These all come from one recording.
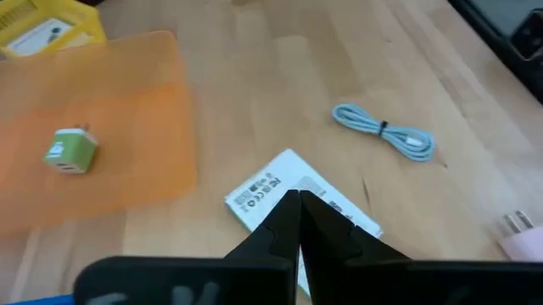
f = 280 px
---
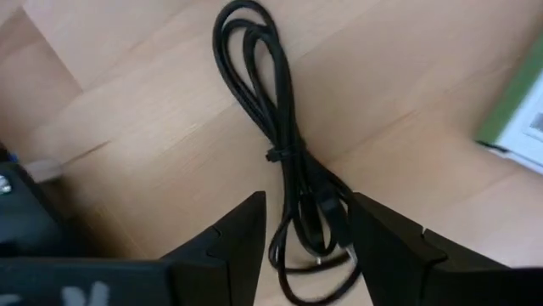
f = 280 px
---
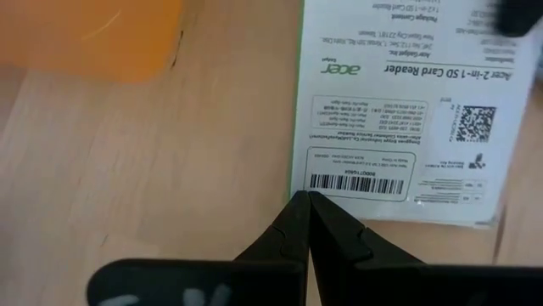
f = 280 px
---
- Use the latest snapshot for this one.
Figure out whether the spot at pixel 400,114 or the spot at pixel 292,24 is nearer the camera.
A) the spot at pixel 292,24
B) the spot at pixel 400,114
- B
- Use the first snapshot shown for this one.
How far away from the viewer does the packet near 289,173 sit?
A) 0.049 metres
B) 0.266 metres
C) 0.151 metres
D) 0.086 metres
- B
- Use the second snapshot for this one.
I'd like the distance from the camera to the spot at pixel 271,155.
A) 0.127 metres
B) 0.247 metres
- A
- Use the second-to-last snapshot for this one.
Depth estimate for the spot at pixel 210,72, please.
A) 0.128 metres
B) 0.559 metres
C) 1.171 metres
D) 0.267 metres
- A
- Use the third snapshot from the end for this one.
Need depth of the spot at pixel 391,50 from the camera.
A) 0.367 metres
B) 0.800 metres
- A
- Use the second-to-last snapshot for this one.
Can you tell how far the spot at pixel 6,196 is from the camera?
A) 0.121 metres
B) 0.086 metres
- A
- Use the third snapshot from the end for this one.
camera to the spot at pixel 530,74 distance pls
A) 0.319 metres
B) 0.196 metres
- A
